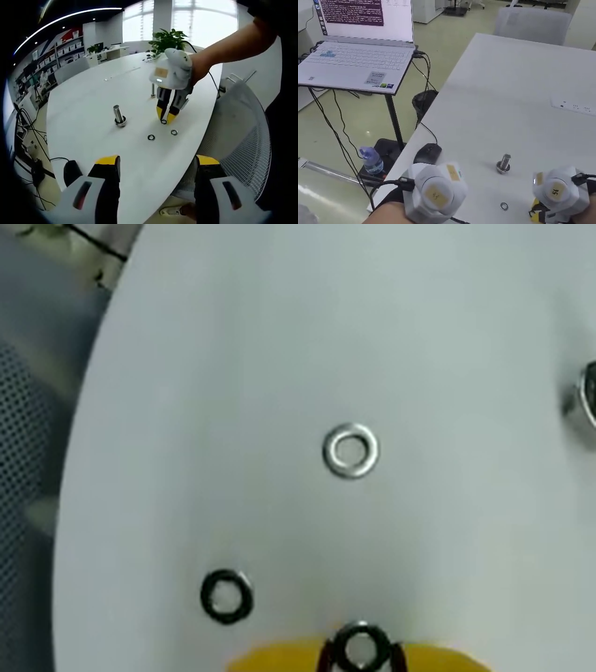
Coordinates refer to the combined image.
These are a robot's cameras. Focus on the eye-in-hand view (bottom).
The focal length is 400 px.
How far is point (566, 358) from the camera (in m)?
0.148
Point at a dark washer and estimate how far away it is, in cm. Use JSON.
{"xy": [229, 596], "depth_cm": 12.6}
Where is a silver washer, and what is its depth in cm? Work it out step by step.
Location: (353, 451)
Endpoints: (323, 451), (379, 451)
Size in the image = 379 - 323 = 56 px
True size ≈ 1.9 cm
Distance from the camera = focal length × true size / size in the image = 400 × 1.9 / 56 = 13.6 cm
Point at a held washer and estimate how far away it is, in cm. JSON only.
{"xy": [360, 648], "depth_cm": 12.2}
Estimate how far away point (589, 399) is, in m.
0.125
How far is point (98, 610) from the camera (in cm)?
12.4
